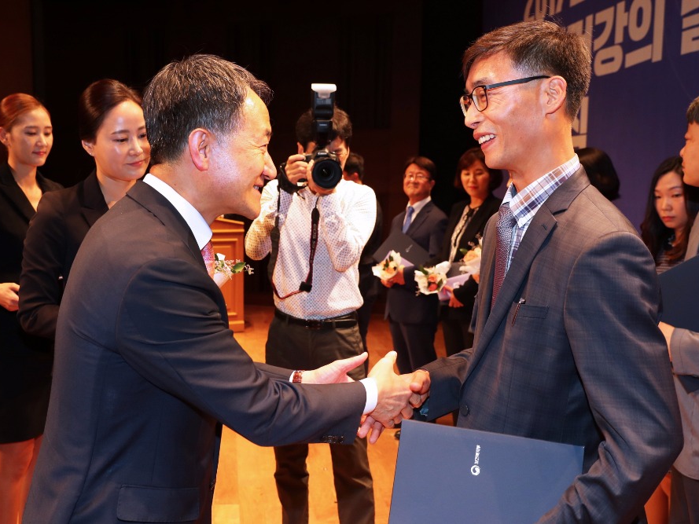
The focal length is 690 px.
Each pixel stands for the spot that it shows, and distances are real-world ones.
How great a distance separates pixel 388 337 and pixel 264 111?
6149mm

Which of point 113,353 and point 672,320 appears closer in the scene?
point 113,353

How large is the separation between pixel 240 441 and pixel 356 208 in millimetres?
2144

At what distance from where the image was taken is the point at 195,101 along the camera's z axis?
4.97 ft

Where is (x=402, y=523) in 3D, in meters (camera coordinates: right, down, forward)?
(0.10, 0.52, 1.36)

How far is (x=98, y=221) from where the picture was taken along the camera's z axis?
1487 millimetres

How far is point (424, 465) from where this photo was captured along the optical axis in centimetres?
137

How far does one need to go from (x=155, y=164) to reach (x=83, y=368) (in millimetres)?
481

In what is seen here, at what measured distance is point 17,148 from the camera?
10.1 feet

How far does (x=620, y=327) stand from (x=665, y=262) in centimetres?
176

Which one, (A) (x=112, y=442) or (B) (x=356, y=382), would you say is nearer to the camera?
(A) (x=112, y=442)

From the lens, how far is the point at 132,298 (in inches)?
51.5

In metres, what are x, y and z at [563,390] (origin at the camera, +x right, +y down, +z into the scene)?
(0.42, 0.25, 1.36)

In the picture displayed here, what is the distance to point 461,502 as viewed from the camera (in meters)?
1.33

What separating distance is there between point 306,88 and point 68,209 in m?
7.25

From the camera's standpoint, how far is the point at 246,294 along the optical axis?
9.66 meters

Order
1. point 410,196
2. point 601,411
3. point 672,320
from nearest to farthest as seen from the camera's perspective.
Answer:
point 601,411 → point 672,320 → point 410,196

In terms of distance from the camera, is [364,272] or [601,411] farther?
[364,272]

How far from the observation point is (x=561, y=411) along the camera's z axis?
1370 millimetres

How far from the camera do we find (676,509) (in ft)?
7.49

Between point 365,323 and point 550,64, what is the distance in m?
3.36

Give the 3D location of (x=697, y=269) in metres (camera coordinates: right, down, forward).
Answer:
(1.04, 0.02, 2.05)

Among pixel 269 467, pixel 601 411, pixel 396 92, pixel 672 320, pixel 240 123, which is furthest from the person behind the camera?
pixel 396 92
